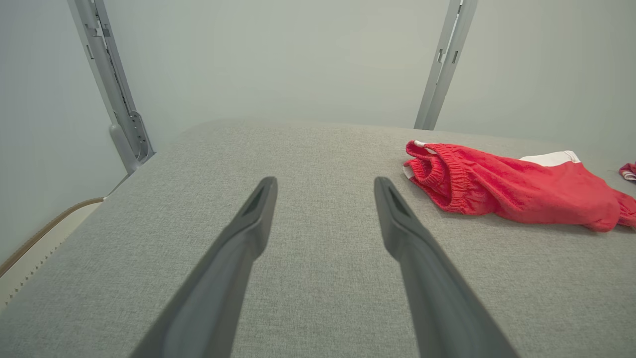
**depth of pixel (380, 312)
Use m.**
0.207 m

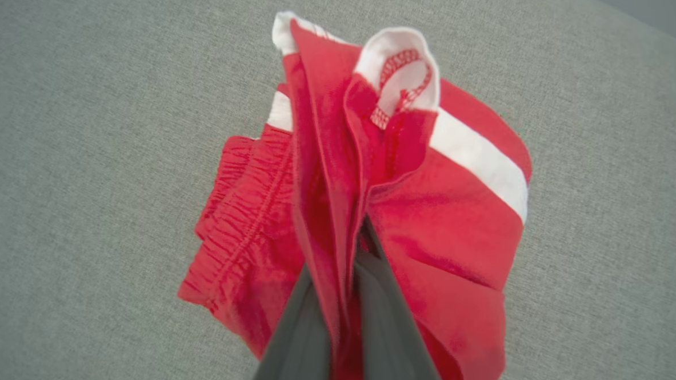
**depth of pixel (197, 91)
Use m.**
0.185 m

